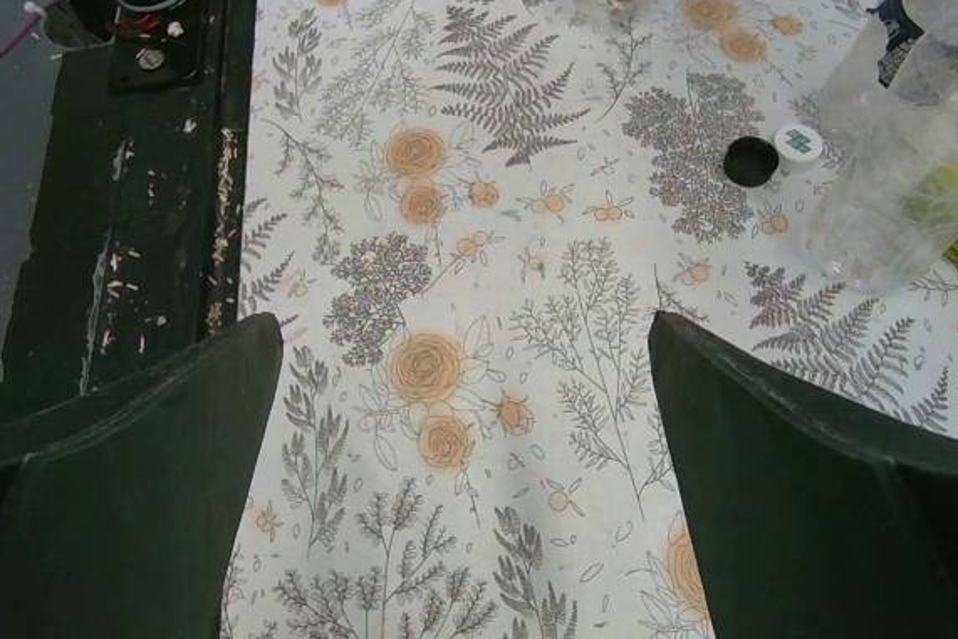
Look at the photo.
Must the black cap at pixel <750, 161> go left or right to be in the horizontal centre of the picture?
left

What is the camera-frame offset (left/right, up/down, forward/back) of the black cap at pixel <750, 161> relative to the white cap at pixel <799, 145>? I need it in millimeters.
left 27 millimeters, down 9 millimeters, forward 8 millimeters

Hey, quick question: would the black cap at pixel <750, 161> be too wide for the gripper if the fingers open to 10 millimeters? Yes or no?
yes

